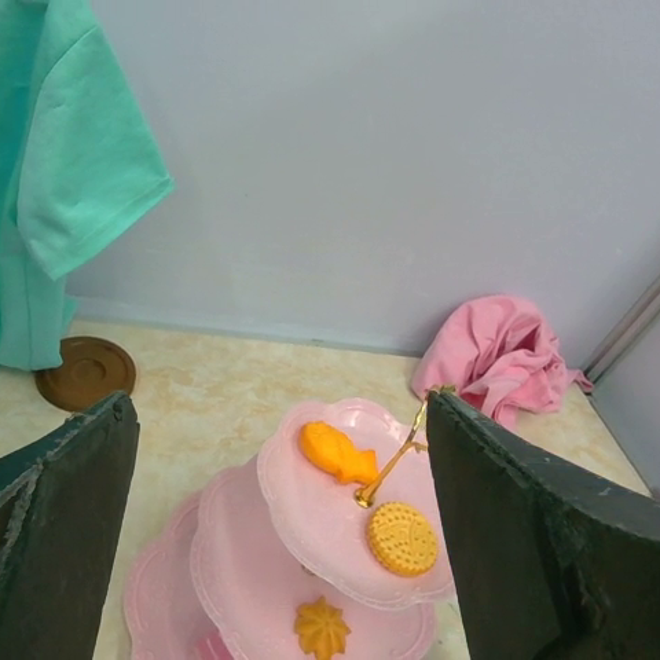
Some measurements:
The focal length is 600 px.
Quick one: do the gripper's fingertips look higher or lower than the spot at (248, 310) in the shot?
Lower.
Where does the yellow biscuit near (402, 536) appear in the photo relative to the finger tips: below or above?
Below.
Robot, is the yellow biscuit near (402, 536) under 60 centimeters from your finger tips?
Yes.
